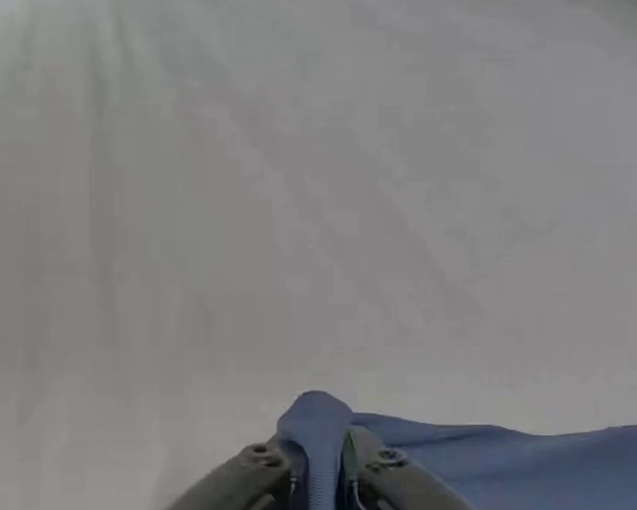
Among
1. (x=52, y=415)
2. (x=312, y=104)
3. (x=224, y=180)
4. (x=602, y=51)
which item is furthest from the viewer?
(x=602, y=51)

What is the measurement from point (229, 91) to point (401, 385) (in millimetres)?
205

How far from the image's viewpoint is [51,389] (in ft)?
0.49

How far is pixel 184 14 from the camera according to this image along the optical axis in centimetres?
32.0

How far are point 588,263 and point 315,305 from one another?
0.527 ft

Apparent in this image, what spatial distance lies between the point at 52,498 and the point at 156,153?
0.18 metres

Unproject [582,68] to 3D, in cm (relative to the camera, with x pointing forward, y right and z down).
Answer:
(36.9, 27.0, -19.2)

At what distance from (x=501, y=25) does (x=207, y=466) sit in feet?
1.52

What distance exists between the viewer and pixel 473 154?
0.26m

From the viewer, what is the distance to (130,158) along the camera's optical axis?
0.730ft

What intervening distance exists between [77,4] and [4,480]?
0.39m

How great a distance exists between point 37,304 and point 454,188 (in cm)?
22.3

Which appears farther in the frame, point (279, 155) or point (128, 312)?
point (279, 155)

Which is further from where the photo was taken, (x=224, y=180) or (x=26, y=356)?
(x=224, y=180)

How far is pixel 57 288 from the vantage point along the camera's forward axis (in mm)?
175

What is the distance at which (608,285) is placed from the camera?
0.701 feet

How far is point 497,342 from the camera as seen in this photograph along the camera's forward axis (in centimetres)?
18.7

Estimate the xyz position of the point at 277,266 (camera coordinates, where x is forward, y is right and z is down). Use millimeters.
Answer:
(197, -19, 5)

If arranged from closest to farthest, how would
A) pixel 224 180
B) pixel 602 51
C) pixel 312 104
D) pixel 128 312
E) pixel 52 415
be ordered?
pixel 52 415
pixel 128 312
pixel 224 180
pixel 312 104
pixel 602 51

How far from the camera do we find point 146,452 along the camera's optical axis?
14.4 centimetres

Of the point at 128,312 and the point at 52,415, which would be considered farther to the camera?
the point at 128,312

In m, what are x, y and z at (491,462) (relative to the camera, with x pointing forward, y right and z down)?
(0.147, 0.066, 0.080)

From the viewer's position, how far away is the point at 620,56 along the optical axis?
0.42m
